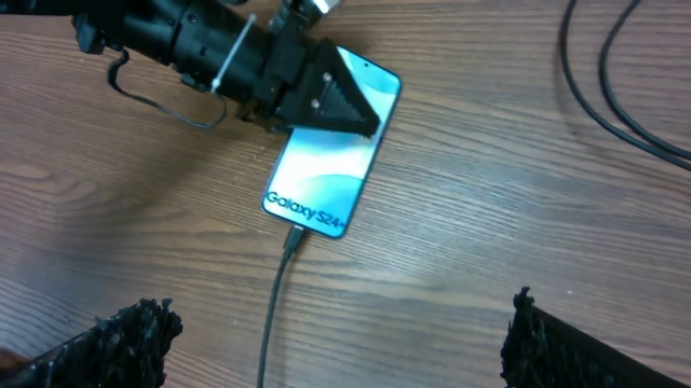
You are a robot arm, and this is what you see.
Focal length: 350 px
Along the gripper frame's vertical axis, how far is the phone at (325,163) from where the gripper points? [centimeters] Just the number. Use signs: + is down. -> 3.2
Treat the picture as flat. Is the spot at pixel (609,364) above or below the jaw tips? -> below
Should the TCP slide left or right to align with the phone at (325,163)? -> left
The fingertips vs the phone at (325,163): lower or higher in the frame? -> lower
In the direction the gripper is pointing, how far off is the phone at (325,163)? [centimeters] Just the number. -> 21.5
